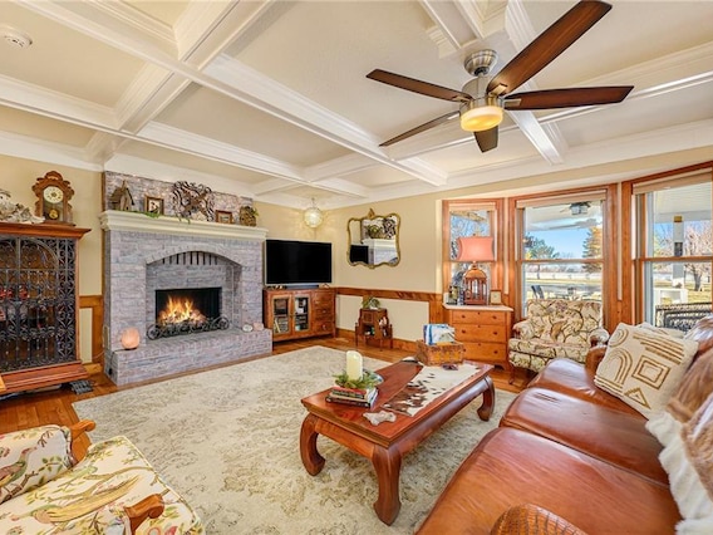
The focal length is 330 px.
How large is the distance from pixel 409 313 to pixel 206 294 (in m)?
3.07

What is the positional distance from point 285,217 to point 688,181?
16.5 feet

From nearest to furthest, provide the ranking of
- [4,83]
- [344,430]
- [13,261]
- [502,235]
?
1. [344,430]
2. [4,83]
3. [13,261]
4. [502,235]

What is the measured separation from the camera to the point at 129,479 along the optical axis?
1.21 meters

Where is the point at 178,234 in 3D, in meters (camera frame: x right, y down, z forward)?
(-2.27, -0.42, 4.09)

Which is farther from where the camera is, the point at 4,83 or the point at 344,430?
the point at 4,83

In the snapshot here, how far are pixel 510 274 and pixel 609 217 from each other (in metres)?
1.22

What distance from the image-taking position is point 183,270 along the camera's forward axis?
450 centimetres

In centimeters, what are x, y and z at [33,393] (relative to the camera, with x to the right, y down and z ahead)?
(-312, 122, 302)

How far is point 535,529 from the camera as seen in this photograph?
2.85 ft

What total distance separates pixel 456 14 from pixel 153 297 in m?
4.39

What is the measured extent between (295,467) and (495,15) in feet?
8.79

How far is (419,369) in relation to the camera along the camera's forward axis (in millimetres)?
2532

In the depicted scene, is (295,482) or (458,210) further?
(458,210)

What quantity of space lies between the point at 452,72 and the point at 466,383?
206 centimetres

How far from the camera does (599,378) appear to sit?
2.20 meters

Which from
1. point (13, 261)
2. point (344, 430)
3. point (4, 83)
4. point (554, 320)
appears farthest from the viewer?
point (554, 320)

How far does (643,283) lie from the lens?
3.72 metres

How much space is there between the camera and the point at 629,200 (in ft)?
12.3

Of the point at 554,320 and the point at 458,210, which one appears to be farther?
the point at 458,210

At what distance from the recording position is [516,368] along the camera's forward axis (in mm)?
4077

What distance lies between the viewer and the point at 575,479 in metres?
1.28

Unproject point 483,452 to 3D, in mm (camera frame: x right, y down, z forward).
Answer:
(537, 788, 1438)
